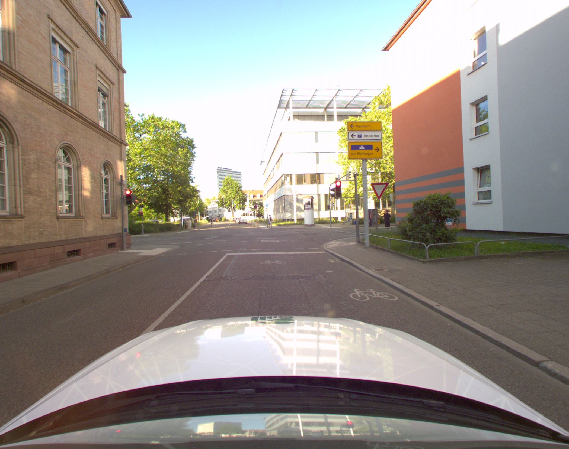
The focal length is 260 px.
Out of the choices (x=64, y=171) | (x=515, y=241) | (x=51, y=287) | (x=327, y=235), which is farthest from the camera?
(x=327, y=235)

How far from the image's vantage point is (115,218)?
13184mm

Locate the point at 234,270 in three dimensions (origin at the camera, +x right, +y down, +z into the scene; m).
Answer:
(-1.52, 1.33, 7.78)

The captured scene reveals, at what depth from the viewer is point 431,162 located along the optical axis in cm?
1421

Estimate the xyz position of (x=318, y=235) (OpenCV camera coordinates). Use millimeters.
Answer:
(2503, 806, 20048)

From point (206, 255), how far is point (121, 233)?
5.86 meters

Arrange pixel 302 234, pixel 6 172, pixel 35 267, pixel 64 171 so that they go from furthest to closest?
pixel 302 234
pixel 64 171
pixel 35 267
pixel 6 172

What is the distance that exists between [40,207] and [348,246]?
39.1 ft

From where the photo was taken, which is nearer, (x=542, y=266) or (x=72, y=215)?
(x=542, y=266)

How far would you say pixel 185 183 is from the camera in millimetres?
35638

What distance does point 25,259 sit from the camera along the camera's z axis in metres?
7.40

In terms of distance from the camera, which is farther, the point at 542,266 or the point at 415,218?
the point at 415,218

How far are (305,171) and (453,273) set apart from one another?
42.4 meters

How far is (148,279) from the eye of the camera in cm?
715

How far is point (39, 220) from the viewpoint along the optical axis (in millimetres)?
8093

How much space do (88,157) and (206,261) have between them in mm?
7230

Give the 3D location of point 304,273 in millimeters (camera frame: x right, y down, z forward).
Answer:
(531, 1317, 7307)

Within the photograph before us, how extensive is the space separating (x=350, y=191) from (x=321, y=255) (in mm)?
30780

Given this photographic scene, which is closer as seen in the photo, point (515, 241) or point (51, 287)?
point (51, 287)

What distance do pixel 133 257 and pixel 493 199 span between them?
1493 cm

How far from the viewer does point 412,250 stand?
913 cm

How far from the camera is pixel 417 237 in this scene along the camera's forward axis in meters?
9.58

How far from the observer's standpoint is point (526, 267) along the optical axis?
6573mm
